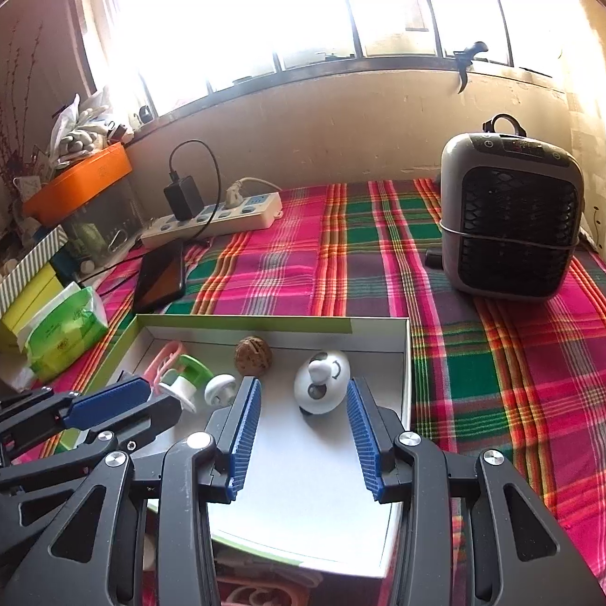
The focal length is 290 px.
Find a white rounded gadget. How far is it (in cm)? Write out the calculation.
Position in the image: (320, 388)
Edges: (322, 351), (322, 414)
Size in pixels = 414 - 351 = 63 px
Real size ~ 4.0 cm
Distance from the camera = focal length * real size / size in pixels = 290 * 4.0 / 63 = 18.4 cm
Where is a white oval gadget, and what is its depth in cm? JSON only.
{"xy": [221, 388], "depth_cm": 18.1}
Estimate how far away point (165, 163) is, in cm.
49.7
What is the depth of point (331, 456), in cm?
15.4
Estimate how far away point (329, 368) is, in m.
0.170
